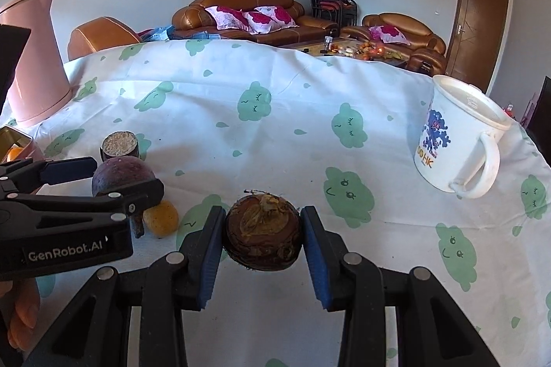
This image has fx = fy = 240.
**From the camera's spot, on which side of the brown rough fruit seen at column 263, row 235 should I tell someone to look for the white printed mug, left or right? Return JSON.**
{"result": "right"}

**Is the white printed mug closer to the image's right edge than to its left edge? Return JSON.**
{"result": "yes"}

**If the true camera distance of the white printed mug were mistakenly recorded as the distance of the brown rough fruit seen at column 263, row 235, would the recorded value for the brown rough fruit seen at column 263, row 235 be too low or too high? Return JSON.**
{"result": "too high"}

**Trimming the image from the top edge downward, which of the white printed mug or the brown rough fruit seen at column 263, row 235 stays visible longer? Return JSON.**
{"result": "the brown rough fruit"}

